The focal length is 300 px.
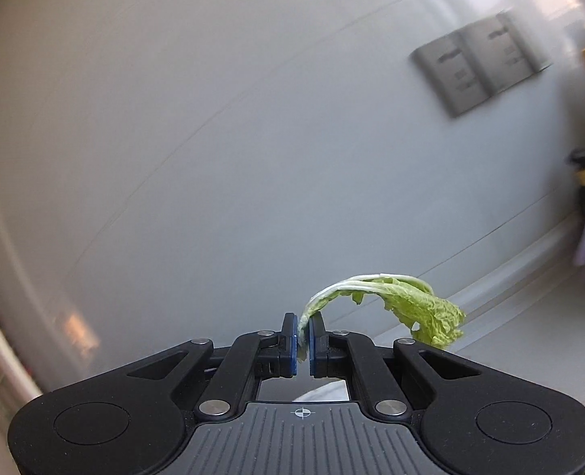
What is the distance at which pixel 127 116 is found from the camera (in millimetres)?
355

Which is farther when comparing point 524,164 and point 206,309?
point 206,309

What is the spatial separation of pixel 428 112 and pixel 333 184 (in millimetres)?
137

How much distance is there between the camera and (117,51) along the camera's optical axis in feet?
1.080

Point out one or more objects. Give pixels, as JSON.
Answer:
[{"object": "green cabbage leaf", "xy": [416, 307]}]

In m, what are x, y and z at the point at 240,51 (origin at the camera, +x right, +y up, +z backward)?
(-0.063, 0.223, -0.309)

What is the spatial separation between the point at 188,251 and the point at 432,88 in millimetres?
367

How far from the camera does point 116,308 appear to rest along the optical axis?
1.505 ft

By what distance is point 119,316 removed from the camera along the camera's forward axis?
0.463 meters

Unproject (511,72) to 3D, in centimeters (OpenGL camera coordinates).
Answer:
(25.2, 19.7, -24.3)

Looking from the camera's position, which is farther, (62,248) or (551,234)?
(62,248)

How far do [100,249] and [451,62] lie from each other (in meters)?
0.564

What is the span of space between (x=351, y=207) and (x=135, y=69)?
1.151ft

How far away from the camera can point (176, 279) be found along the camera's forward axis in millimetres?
413

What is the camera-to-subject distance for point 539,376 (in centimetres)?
19.9

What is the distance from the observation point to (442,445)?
0.131ft

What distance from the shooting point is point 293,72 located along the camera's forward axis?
1.010 feet
